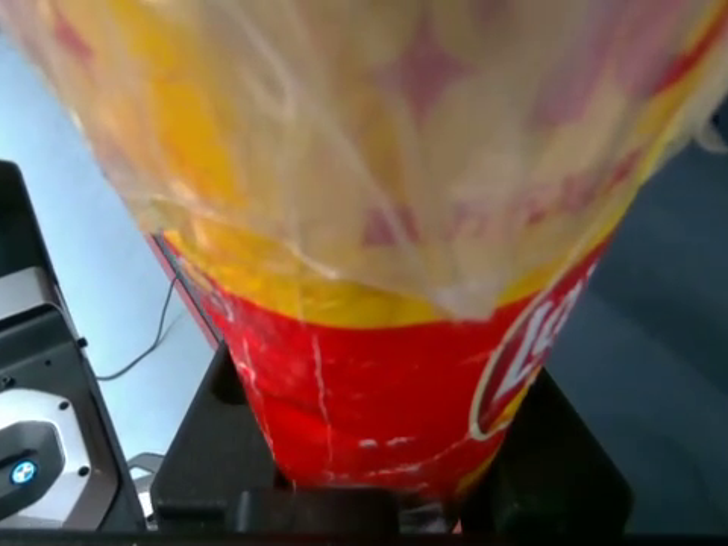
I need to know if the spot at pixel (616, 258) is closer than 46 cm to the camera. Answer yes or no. Yes.
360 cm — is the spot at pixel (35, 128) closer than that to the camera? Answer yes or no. Yes.
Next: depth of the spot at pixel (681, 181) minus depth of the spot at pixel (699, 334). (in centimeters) 6.5
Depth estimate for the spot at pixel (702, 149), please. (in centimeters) 37.5
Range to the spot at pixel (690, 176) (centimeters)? 36.4
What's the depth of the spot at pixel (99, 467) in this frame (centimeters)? 34.8
